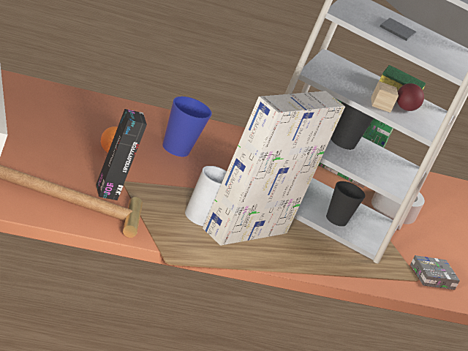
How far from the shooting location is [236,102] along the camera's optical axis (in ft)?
18.449

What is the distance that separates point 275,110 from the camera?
270.0 centimetres

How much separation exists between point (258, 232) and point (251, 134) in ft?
0.809

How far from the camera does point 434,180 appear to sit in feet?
11.352

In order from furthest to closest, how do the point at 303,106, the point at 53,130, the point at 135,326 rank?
1. the point at 135,326
2. the point at 53,130
3. the point at 303,106

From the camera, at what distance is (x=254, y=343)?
426.5cm

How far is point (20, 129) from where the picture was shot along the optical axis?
2943 mm

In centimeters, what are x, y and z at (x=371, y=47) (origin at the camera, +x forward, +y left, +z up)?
(664.5, -62.9, 58.8)

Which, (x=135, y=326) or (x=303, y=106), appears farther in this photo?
(x=135, y=326)

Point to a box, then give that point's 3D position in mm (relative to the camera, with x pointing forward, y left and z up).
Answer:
[273,166], at (2791, -75, 18)

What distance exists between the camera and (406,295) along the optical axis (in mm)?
2945

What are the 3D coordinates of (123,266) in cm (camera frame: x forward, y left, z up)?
(435.5, 33.3, -27.4)

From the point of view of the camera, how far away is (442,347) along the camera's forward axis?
4.631 meters

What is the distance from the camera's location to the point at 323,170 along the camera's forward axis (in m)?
3.287

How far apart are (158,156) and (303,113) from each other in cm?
43.0

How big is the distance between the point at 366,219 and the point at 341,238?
5.28 inches

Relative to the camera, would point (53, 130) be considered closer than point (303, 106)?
No

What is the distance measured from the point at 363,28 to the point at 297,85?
10.197 ft
